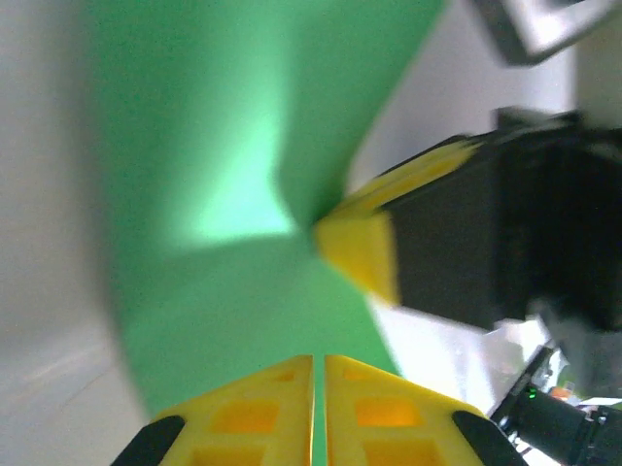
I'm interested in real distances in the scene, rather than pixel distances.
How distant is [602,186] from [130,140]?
122mm

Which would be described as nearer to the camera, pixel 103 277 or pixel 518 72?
pixel 103 277

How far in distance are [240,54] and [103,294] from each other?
7.7 cm

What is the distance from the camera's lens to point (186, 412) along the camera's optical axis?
0.213 ft

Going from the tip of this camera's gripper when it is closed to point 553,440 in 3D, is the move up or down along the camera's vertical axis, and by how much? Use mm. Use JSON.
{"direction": "down", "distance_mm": 183}

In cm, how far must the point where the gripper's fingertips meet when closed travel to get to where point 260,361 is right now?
5.9

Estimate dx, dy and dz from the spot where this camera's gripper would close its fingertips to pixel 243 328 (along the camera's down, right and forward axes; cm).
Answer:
(0.0, -2.6, 4.3)

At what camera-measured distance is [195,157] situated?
0.359 ft

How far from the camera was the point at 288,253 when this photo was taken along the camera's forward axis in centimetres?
14.3

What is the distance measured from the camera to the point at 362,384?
0.242 ft

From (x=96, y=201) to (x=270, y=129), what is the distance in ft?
0.19

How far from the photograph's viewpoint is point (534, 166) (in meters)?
0.11

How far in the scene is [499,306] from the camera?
0.13 meters

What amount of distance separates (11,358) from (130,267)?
0.03 meters

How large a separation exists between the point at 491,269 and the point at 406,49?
0.334ft

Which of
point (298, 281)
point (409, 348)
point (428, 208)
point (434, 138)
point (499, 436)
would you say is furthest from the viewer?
point (409, 348)

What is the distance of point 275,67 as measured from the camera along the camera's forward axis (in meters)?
0.12

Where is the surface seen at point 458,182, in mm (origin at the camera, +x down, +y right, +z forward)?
(-15, 43, 112)

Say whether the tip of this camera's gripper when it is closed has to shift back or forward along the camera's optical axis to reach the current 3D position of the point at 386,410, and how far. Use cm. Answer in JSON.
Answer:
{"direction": "back", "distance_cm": 2.2}

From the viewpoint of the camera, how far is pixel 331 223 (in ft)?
0.46

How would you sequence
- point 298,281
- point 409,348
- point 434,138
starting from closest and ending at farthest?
point 298,281 < point 434,138 < point 409,348

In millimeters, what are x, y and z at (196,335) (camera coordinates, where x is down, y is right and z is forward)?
(33, -37, 124)

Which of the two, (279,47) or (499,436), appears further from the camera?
(279,47)

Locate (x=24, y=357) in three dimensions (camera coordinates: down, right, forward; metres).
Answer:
(0.030, -0.069, 0.091)

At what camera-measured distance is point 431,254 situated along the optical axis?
122 millimetres

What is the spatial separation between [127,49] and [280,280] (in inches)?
3.44

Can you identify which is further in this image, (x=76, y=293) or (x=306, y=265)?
(x=306, y=265)
